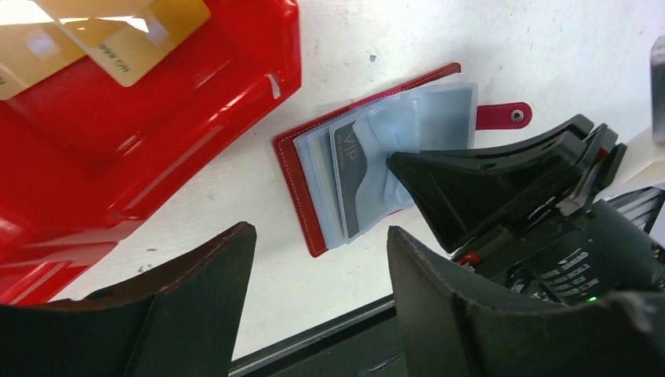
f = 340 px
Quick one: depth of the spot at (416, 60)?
9.6 inches
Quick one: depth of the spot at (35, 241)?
4.2 inches
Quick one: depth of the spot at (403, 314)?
4.3 inches
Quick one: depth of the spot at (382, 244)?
12.0 inches
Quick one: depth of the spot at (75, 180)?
6.0 inches
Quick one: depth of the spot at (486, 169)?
7.6 inches
